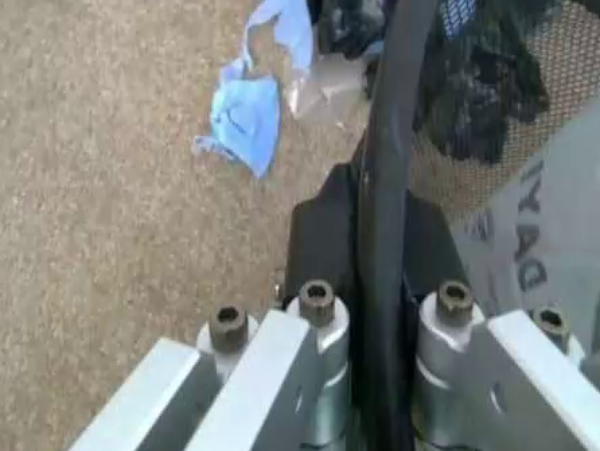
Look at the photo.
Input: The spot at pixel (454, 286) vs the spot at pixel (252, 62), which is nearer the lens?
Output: The spot at pixel (454, 286) is the nearer one.
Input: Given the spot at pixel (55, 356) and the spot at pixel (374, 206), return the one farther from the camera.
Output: The spot at pixel (55, 356), it's more distant.
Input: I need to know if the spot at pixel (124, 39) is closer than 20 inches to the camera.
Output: Yes.
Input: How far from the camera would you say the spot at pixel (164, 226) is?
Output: 12.6 inches from the camera.
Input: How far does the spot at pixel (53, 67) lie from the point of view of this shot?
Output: Somewhere near 12.0 inches.
